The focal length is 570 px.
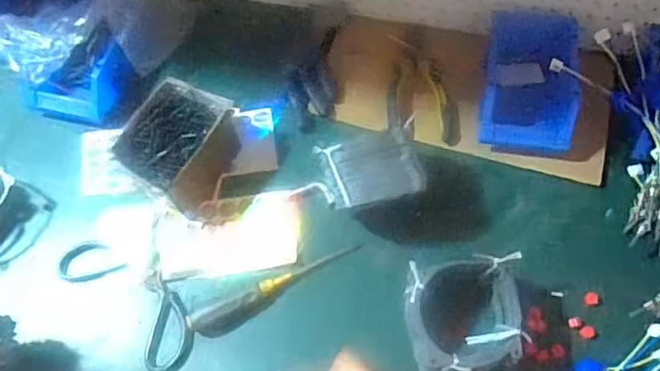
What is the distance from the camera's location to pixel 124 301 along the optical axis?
2.340ft

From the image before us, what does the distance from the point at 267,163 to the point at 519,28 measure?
0.379 meters

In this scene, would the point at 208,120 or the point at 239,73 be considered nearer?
the point at 208,120

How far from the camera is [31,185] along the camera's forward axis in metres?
0.780

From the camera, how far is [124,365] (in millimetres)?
682

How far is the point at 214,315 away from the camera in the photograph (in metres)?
0.678

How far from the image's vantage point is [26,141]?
811 mm

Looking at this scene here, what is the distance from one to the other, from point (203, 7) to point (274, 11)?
0.356 ft

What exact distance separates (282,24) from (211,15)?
4.34 inches

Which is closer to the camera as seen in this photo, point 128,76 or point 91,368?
point 91,368

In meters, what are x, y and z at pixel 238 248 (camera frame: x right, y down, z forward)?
(-0.117, 0.080, 0.725)

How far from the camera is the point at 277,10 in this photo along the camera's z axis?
80.9cm

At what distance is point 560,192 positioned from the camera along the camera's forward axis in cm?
74.1

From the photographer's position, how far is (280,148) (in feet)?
2.604

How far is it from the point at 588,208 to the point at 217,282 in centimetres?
48.1

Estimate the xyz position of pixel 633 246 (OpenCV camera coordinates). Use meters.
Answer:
(0.366, 0.073, 0.687)

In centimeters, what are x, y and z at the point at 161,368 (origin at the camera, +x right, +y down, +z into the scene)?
(-19.9, 21.6, 67.5)

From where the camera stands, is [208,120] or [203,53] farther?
[203,53]

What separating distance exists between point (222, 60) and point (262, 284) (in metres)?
0.341

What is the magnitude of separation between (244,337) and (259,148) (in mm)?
258

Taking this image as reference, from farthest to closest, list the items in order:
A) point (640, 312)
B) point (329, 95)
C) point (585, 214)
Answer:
point (329, 95) > point (585, 214) > point (640, 312)

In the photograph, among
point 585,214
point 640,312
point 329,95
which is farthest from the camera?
point 329,95

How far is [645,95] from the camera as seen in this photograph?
2.282ft
